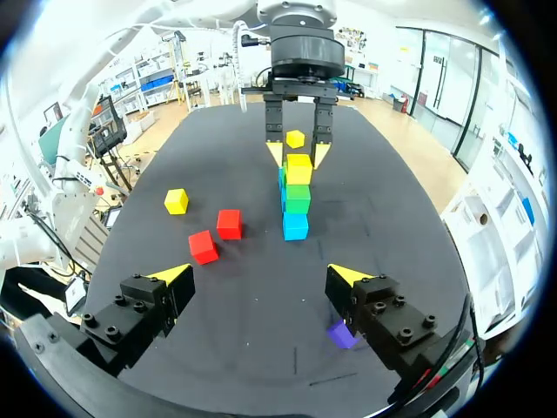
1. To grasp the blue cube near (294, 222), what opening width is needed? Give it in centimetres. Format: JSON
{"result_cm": 3.3}
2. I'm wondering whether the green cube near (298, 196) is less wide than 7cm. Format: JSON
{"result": true}
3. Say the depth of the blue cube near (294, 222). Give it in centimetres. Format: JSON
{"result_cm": 23.8}
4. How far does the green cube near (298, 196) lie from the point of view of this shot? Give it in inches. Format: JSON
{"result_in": 9.0}
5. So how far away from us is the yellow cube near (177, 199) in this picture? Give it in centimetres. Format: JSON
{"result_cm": 27.2}
